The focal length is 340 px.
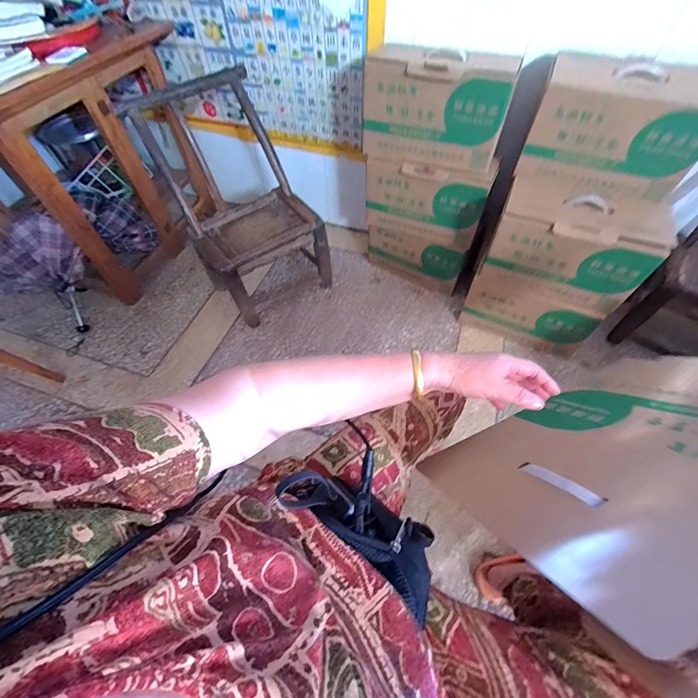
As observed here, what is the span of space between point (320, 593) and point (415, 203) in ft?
3.546

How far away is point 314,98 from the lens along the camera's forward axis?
1.174m

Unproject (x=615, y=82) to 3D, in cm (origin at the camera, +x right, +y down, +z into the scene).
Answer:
(59.6, -59.7, 76.3)

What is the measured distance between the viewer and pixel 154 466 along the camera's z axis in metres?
0.245

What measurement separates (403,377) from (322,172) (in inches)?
57.56

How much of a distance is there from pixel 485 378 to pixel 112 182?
1791mm

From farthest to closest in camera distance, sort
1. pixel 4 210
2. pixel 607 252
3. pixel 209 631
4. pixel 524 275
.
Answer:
pixel 4 210 > pixel 524 275 > pixel 607 252 > pixel 209 631

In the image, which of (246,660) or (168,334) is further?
(168,334)

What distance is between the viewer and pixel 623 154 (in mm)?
827

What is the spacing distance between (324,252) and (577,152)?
0.775 metres

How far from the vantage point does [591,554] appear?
326 millimetres

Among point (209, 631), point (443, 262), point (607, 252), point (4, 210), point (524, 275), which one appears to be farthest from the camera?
point (4, 210)

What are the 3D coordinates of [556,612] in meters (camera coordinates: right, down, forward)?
(0.318, 0.404, 0.526)

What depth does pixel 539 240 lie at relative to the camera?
34.71 inches

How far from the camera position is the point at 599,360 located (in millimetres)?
1190

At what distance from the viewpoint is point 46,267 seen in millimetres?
1122

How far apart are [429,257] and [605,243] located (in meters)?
0.536

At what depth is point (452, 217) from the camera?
1.069 meters

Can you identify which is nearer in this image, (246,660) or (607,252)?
(246,660)

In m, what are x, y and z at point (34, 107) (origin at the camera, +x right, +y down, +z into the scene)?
(-0.803, -0.618, 0.884)

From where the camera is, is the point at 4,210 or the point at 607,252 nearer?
the point at 607,252

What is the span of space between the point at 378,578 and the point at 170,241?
5.075 feet

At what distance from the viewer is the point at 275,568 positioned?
0.282 m
